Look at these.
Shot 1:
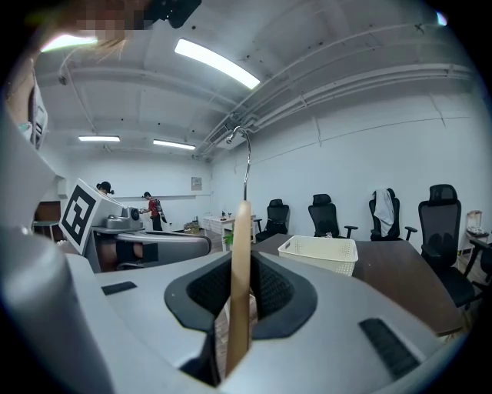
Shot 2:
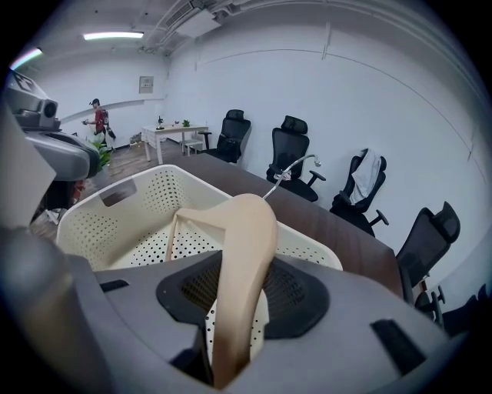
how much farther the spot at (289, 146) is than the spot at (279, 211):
0.9m
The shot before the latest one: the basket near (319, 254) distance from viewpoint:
0.6m
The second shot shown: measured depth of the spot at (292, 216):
0.4m
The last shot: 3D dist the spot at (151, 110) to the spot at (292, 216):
5.0m
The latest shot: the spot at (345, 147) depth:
1.1m
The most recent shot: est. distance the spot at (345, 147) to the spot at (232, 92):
1.9m
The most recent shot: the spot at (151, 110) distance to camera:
2.7m
